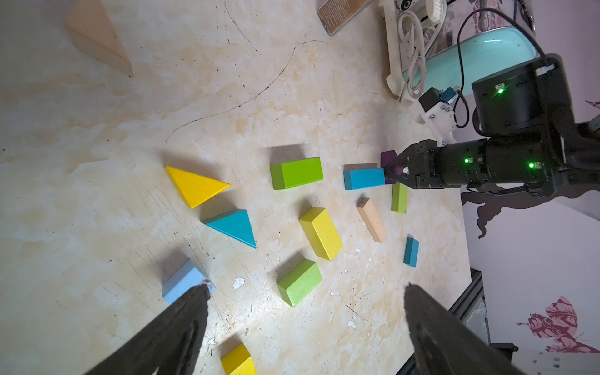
Query: With a left-right mirroring error, which side of the gripper would the light-blue block @ <188, 276> show up on in the camera image, right or left?
Result: right
Query: With col = int(2 * x / width), which index would the light-blue block @ <188, 276> get, column 1 or column 0?
Result: column 0
Query: Imagine walking toward the camera from a point far beyond both objects along its line of sight. Which would you reach second, the small yellow cube @ <315, 222> or the light-blue block @ <188, 276>?
Result: the light-blue block
